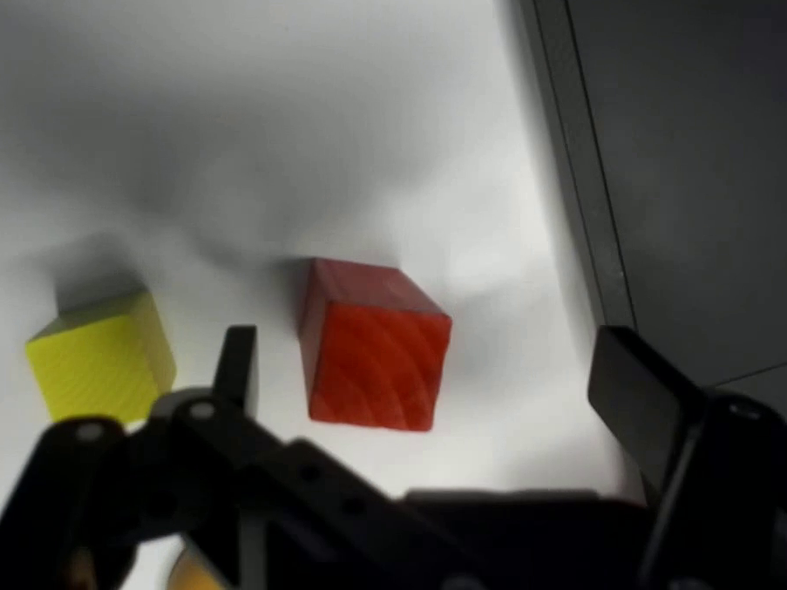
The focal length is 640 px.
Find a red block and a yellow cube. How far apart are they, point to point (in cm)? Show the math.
Red block: pixel (376, 327), depth ≈ 14.2 cm
Yellow cube: pixel (101, 357), depth ≈ 16.9 cm
Gap in the image plane ≈ 7.0 cm
Depth gap = 16.9 - 14.2 = 2.7 cm
Total distance = √(gap in the image plane² + depth gap²) = √(7.0² + 2.7²) = 7.5 cm
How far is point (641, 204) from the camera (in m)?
0.190
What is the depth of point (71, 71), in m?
0.180
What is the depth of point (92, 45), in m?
0.179
